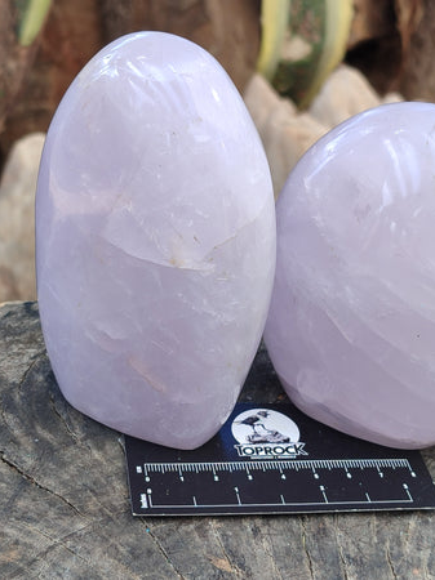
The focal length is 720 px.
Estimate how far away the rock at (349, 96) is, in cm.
52.6
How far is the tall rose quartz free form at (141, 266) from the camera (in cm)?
20.8
